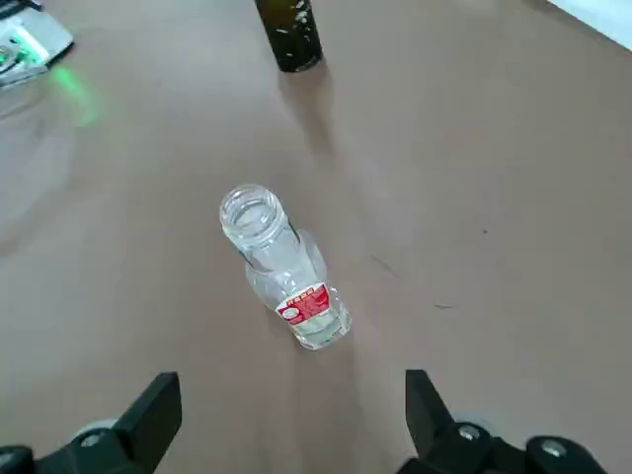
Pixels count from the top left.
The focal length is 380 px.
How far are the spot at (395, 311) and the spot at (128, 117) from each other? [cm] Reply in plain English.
From the spot at (395, 311) to the spot at (128, 117) it is 64.3 cm.

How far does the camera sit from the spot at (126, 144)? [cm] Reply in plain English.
Relative to the camera, the spot at (126, 144) sits at a depth of 68.2 cm.

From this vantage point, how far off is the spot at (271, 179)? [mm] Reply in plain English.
The camera is separated from the spot at (271, 179) by 541 mm.

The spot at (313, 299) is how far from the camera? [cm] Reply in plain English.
The spot at (313, 299) has a depth from the camera of 30.0 cm.

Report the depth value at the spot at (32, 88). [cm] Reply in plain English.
The z-distance from the camera to the spot at (32, 88) is 92.5 cm.

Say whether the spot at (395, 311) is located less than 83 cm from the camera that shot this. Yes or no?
Yes

